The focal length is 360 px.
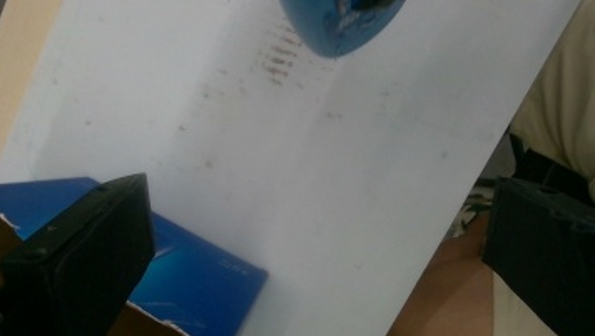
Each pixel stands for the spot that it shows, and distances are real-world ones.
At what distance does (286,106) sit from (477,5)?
0.704ft

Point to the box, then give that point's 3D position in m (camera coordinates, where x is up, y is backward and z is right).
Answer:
(203, 285), at (-0.103, -0.317, -0.084)

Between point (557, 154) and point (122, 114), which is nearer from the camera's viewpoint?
point (122, 114)

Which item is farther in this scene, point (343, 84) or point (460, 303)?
point (460, 303)

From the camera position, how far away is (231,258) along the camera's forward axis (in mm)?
402

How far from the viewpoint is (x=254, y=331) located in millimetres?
416

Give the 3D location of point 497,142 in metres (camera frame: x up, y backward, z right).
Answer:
(0.025, -0.374, 0.201)

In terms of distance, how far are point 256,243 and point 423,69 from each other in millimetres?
257

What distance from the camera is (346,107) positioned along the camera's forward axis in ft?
1.267

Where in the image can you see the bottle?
[328,14]

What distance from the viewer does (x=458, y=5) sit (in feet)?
1.205

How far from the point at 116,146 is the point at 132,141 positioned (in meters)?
0.023

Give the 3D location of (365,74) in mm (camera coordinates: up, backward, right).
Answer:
(98, -382, 70)

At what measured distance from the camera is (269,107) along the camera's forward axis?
39.5cm

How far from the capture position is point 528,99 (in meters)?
0.520

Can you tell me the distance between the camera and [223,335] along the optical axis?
0.266 meters

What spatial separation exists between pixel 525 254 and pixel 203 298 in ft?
0.875

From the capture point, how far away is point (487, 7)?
1.197 feet

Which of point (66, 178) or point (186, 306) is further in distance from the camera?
point (66, 178)
